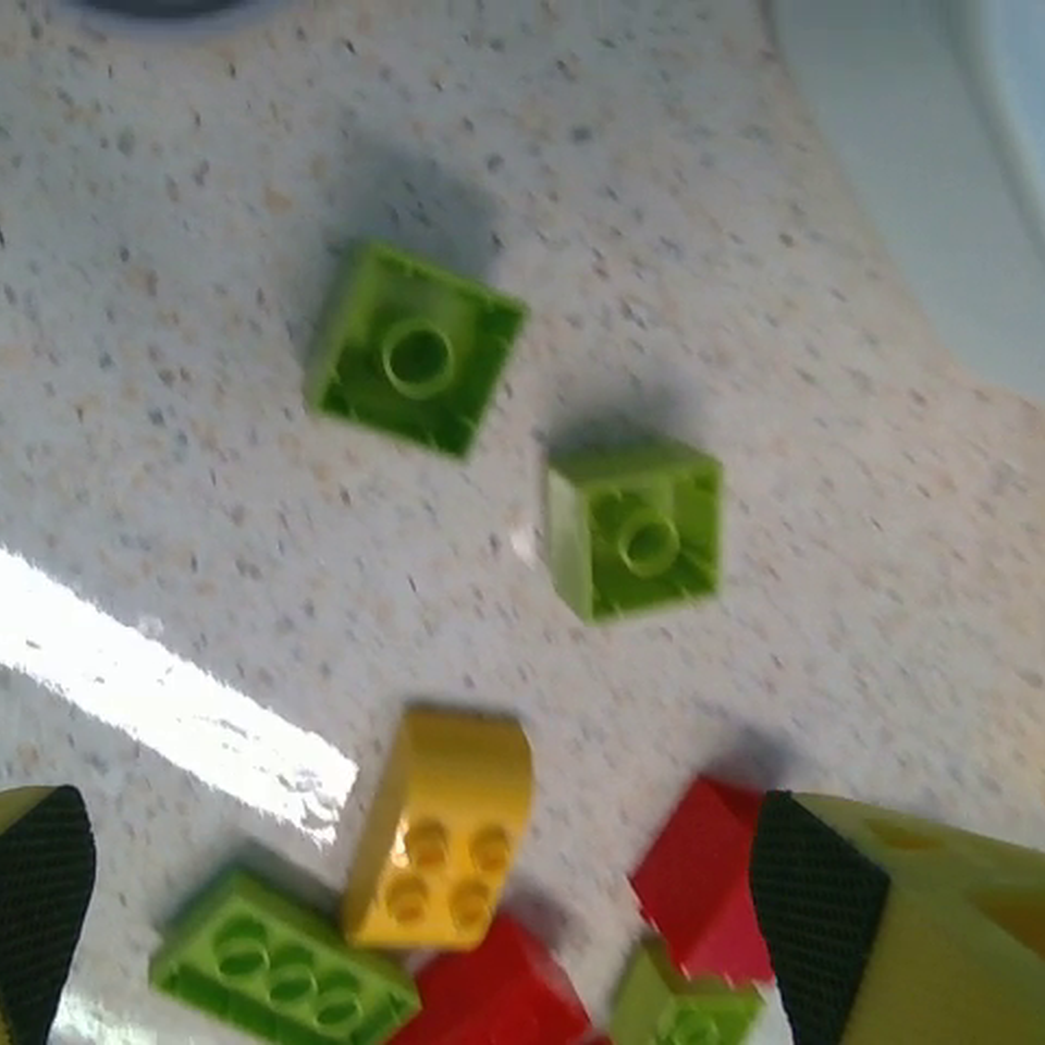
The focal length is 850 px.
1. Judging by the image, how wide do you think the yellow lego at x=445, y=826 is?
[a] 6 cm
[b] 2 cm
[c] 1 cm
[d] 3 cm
[d] 3 cm
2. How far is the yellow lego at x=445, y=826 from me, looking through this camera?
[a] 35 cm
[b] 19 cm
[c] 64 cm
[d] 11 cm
[b] 19 cm
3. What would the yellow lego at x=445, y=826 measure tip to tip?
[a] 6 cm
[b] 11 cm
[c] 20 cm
[a] 6 cm
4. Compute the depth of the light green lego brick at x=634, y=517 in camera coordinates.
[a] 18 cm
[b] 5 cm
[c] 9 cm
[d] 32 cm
[a] 18 cm
